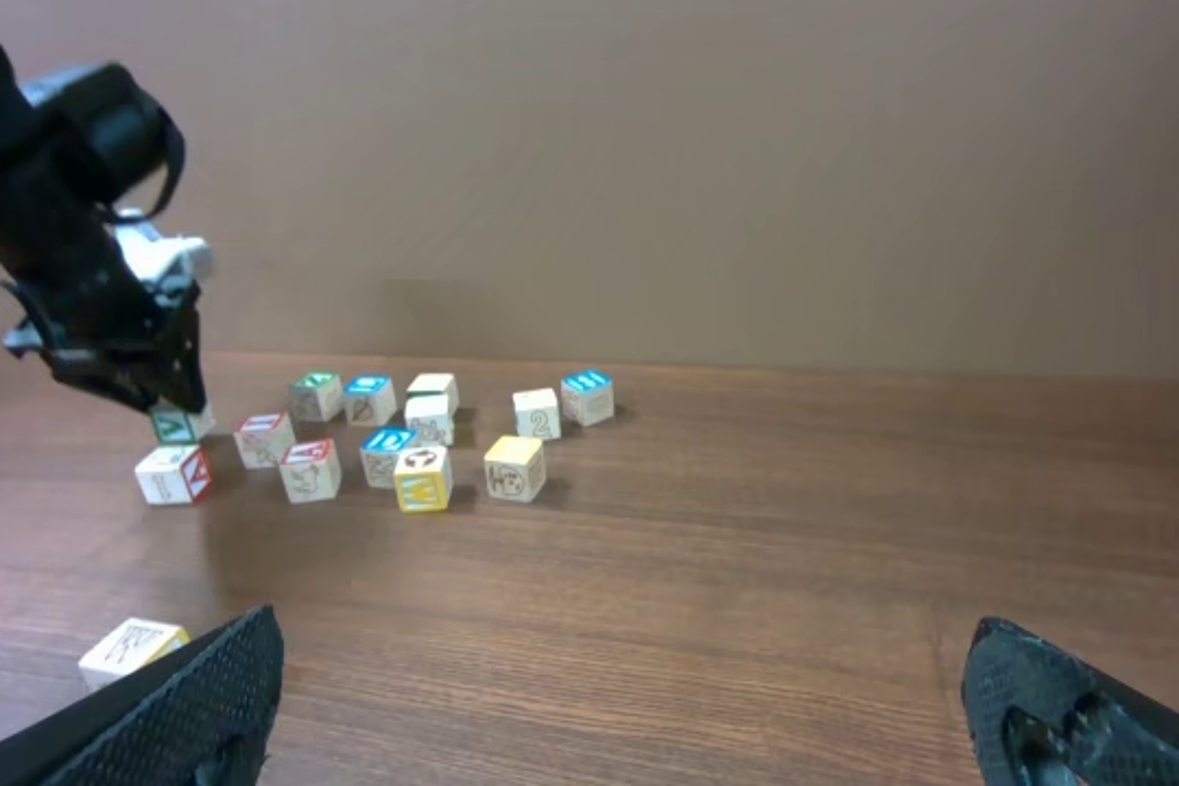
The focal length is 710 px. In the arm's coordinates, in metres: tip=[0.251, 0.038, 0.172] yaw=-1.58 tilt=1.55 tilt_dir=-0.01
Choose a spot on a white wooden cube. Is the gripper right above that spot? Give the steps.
White wooden cube: at (308, 461)
Spot straight below the gripper: below the picture
Gap right in the picture ≈ -0.215 m
Gap up in the picture ≈ 0.322 m
Picture right, in the arm's axes = (cos(yaw), sin(yaw)) = (cos(-1.58), sin(-1.58)) = (-0.009, -1.000)
Picture up, in the arm's axes = (-sin(yaw), cos(yaw)) = (1.000, -0.009)
Move = gap right × picture right + gap up × picture up = -0.215 × (-0.009, -1.000) + 0.322 × (1.000, -0.009) = (0.324, 0.212) m
New position = tip + move = (0.251, 0.038) + (0.324, 0.212) = (0.575, 0.250) m
Length of the move = √(0.324² + 0.212²) = 0.387 m
Lined up (within 0.02 m)? 0.387 ≥ 0.02, so no
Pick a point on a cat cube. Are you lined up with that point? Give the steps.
Cat cube: at (516, 472)
Spot straight below the gripper: below the picture
Gap right in the picture ≈ -0.078 m
Gap up in the picture ≈ 0.310 m
Picture right, in the arm's axes = (cos(yaw), sin(yaw)) = (cos(-1.58), sin(-1.58)) = (-0.009, -1.000)
Picture up, in the arm's axes = (-sin(yaw), cos(yaw)) = (1.000, -0.009)
Move = gap right × picture right + gap up × picture up = -0.078 × (-0.009, -1.000) + 0.310 × (1.000, -0.009) = (0.311, 0.075) m
New position = tip + move = (0.251, 0.038) + (0.311, 0.075) = (0.562, 0.113) m
Length of the move = √(0.311² + 0.075²) = 0.320 m
Lined up (within 0.02 m)? 0.320 ≥ 0.02, so no
